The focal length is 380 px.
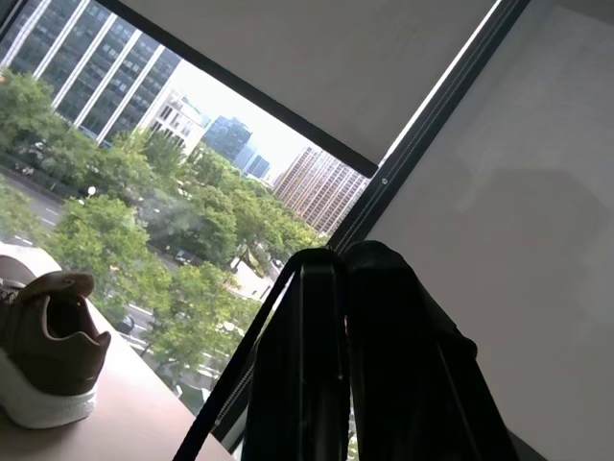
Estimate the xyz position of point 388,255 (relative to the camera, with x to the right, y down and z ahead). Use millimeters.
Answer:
(19, 5, 82)

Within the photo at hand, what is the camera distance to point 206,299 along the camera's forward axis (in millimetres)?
918

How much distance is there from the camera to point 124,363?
20.87 inches

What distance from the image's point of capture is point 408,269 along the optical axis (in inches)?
3.00

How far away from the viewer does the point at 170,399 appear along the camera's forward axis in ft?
1.735

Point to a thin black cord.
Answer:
(224, 387)

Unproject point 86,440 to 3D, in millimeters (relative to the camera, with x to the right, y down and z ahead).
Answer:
(-219, 214, 386)

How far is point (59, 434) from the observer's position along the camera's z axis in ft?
1.226

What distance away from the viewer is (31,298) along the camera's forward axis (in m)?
0.388

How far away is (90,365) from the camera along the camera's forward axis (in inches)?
14.57

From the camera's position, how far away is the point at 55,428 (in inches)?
14.77
